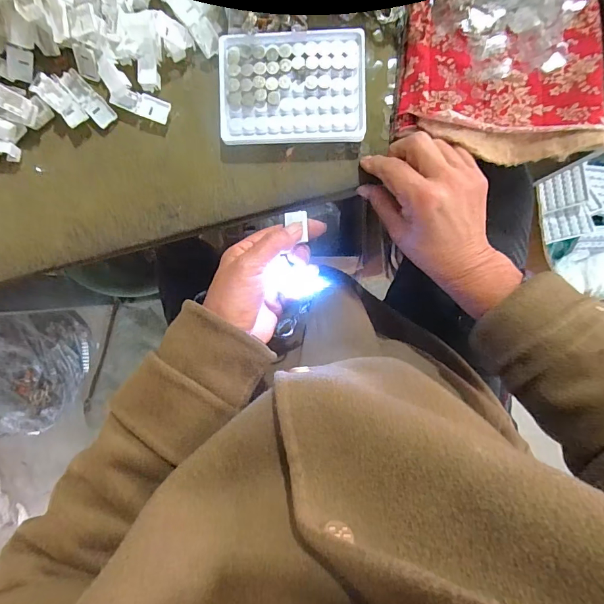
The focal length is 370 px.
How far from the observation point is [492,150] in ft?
1.043

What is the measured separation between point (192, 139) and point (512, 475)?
35.8 cm

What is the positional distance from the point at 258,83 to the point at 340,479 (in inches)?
12.62

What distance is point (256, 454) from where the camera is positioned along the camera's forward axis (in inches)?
8.68

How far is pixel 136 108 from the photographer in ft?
1.131

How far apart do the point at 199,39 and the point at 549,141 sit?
32.0 centimetres

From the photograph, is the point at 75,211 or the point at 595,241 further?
the point at 595,241

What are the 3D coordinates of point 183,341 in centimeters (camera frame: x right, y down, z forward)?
(-8.9, 3.0, 27.8)

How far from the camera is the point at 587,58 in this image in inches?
12.32

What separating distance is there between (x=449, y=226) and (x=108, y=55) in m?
0.334

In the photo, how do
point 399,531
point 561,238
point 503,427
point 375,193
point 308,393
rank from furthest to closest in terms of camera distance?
point 561,238
point 503,427
point 375,193
point 308,393
point 399,531

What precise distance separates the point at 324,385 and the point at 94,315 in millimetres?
1034

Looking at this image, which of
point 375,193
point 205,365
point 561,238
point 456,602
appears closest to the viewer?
point 456,602

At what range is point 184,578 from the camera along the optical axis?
0.555ft

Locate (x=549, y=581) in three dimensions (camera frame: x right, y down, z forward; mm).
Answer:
(92, 104, 138)

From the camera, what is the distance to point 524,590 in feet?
0.460

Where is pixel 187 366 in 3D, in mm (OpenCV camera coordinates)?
(-83, 47, 268)

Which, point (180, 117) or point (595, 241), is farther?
point (595, 241)

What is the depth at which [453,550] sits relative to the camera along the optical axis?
155mm

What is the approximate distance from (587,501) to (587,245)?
2.600 ft

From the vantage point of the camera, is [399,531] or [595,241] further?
[595,241]

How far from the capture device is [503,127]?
0.319 m

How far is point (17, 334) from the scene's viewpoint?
3.112 ft
